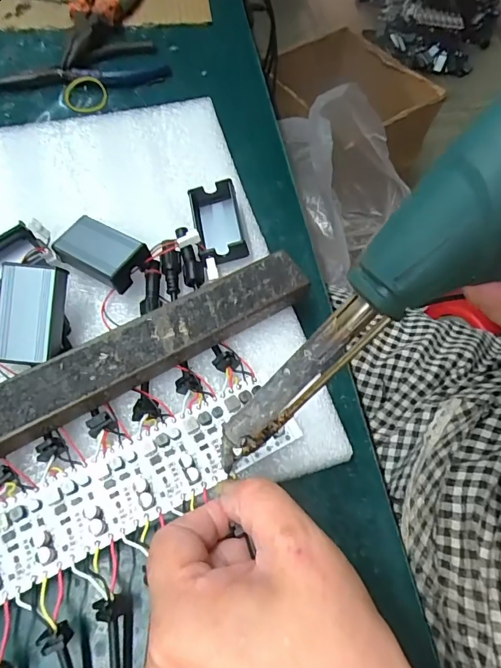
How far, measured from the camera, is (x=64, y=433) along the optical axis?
219 millimetres

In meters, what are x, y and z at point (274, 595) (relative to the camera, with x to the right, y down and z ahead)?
(0.008, 0.086, 0.146)

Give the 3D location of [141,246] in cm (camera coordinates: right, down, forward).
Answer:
(-6.0, -4.9, 24.7)

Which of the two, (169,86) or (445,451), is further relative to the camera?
(169,86)

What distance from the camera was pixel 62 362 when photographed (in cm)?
21.8

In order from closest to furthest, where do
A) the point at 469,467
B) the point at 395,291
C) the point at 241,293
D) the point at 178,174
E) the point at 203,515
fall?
1. the point at 395,291
2. the point at 203,515
3. the point at 241,293
4. the point at 469,467
5. the point at 178,174

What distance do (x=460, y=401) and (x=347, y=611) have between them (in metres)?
0.224

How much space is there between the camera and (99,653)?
198mm

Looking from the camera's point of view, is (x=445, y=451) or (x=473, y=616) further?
(x=445, y=451)

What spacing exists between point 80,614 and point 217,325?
152 mm

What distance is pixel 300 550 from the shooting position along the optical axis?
15.7cm

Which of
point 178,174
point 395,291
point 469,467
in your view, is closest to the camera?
point 395,291

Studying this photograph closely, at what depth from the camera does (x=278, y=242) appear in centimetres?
30.5

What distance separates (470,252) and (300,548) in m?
0.117

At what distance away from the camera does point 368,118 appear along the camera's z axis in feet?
2.267

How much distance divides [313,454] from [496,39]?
6.594ft

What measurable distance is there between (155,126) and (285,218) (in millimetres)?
112

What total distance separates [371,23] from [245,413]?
1.839 meters

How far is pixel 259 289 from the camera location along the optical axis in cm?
24.8

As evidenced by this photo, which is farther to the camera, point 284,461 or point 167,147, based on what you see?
point 167,147

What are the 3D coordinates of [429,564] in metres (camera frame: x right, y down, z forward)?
(0.102, 0.132, 0.254)

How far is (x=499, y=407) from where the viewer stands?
302 millimetres

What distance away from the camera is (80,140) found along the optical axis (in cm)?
30.2
